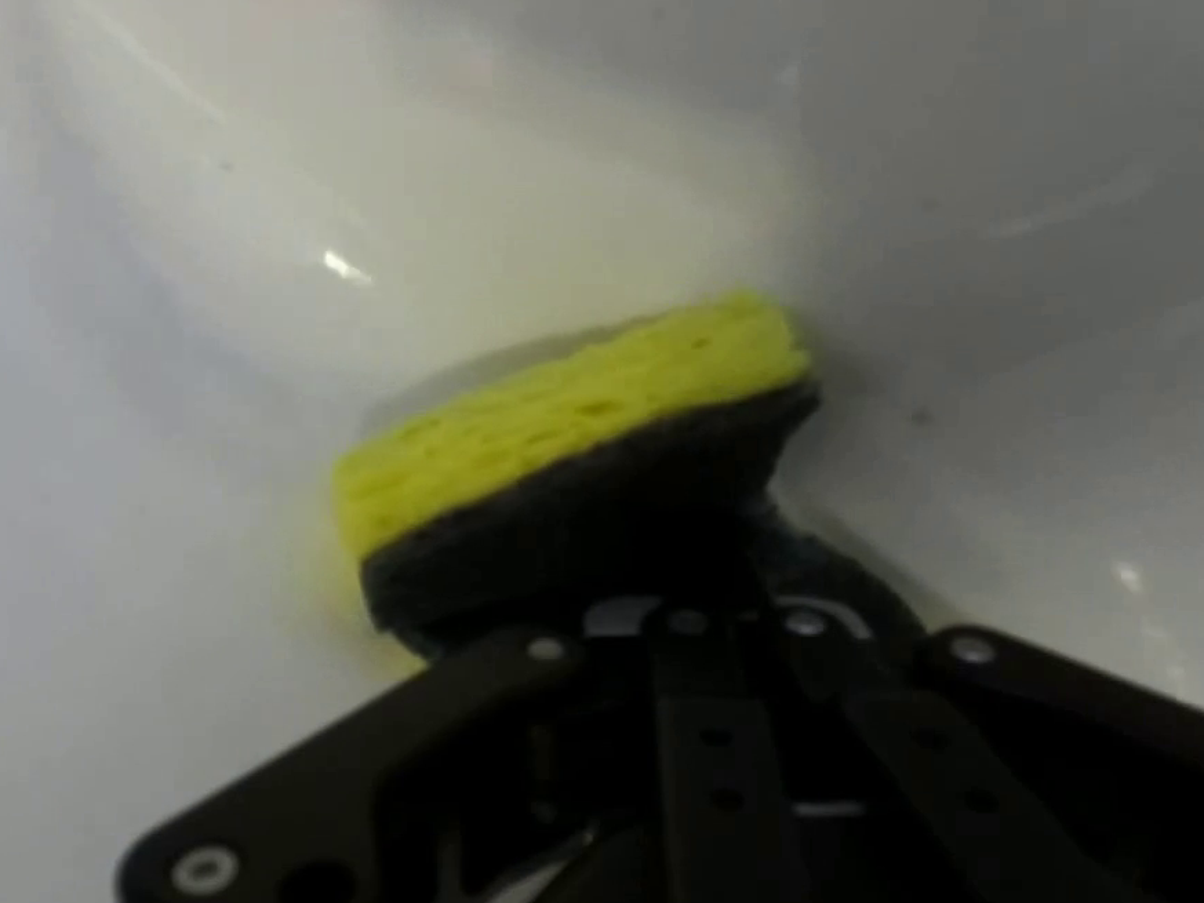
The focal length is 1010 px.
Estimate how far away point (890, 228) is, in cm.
13.5
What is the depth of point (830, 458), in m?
0.162
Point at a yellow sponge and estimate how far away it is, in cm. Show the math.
Location: (716, 352)
Edge pixels: (337, 509), (787, 324)
Apparent span = sqrt((787 - 337)**2 + (509 - 324)**2) = 487 px
True span ~ 7.1 cm
Distance = focal length * true span / apparent span = 1010 * 7.1 / 487 = 14.7 cm
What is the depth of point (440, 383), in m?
0.163
